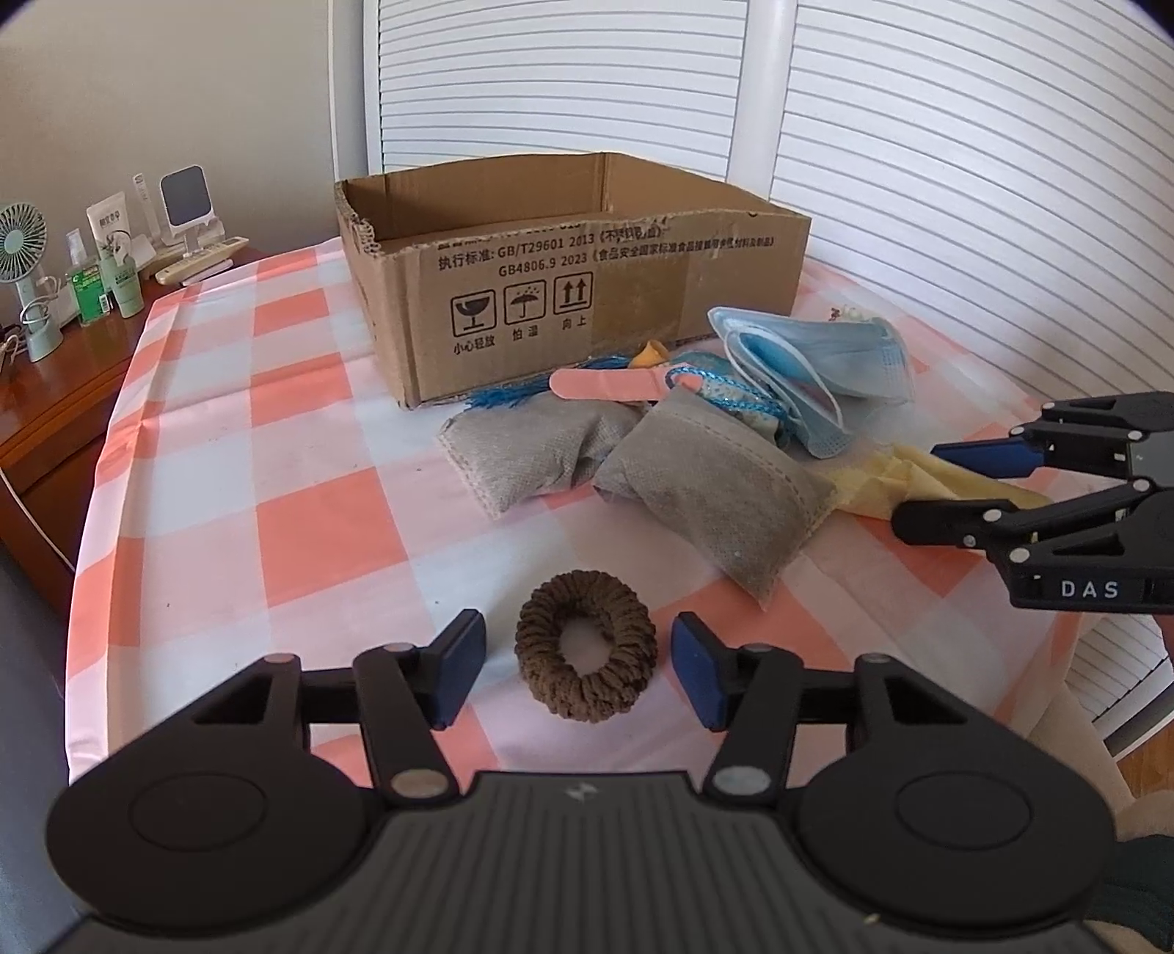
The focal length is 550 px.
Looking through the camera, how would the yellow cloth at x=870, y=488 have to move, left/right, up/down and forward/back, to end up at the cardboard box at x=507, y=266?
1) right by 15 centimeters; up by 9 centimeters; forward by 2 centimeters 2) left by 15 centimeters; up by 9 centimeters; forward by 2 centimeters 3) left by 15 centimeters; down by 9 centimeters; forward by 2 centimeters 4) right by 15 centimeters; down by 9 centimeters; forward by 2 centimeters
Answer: 2) left by 15 centimeters; up by 9 centimeters; forward by 2 centimeters
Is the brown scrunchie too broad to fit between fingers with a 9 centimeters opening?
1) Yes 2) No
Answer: 2) No
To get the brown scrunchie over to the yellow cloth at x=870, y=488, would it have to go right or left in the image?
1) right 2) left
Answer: 1) right
